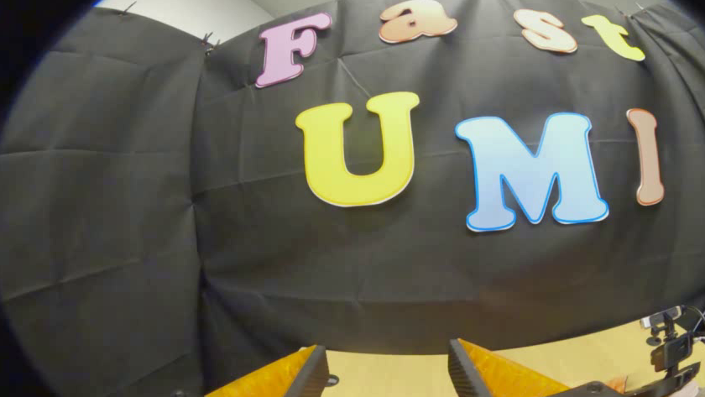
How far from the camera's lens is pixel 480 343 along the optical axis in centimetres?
54.6

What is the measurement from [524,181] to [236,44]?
57.66 inches

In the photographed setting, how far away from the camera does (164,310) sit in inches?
26.86

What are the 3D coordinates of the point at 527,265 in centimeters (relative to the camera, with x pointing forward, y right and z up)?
(53.2, 42.3, -17.9)

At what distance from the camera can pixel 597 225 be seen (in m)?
0.470

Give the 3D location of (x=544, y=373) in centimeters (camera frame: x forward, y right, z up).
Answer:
(36.2, 42.5, -44.4)

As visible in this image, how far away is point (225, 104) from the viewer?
0.990 metres

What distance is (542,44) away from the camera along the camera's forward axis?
1.879 feet

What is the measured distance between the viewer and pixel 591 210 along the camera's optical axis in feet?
1.577

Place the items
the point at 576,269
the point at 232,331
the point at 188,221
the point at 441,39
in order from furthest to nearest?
the point at 188,221 > the point at 232,331 > the point at 441,39 > the point at 576,269

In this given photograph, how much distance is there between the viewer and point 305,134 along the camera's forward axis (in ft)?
2.647

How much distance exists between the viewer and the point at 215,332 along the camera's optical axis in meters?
0.846

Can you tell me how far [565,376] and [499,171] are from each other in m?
0.599

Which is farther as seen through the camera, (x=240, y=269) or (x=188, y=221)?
(x=188, y=221)

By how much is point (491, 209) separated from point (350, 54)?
0.749 metres

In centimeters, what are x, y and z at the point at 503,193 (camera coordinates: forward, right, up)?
(58.1, 36.5, 2.1)

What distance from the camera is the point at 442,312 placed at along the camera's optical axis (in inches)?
23.29

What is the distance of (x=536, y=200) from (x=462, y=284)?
304 mm

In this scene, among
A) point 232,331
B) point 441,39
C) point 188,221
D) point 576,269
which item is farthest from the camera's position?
point 188,221

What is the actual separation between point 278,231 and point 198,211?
1.371 ft

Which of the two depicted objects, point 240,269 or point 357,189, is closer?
point 357,189

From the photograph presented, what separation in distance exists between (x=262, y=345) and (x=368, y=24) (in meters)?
1.393

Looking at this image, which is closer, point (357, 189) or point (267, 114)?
point (357, 189)
